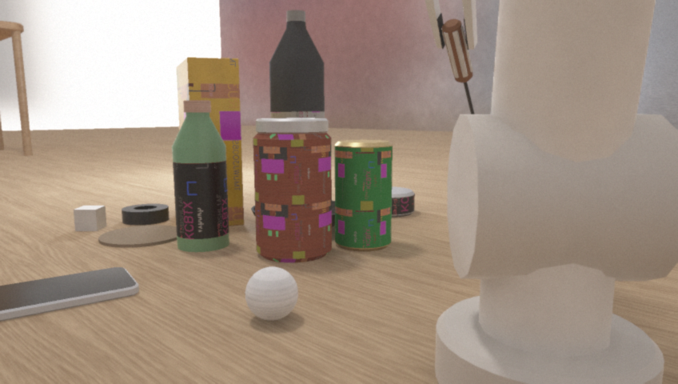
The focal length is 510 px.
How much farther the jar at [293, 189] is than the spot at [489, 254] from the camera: 26.8 cm.
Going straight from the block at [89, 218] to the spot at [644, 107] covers 165.3 cm.
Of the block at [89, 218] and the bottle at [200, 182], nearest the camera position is the bottle.
